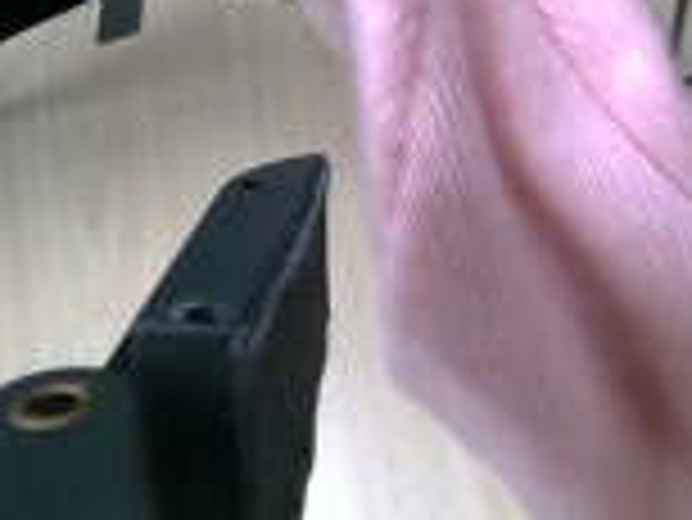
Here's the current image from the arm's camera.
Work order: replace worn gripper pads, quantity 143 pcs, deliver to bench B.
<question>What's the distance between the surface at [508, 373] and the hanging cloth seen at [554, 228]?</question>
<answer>Approx. 0.8 in</answer>
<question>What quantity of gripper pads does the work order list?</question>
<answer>143 pcs</answer>
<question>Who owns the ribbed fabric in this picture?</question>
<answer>The photo doesn't show who owns it.</answer>
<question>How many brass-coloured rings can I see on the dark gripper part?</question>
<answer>There is one brass-coloured ring.</answer>
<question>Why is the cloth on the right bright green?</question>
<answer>It's actually pink, not green.</answer>
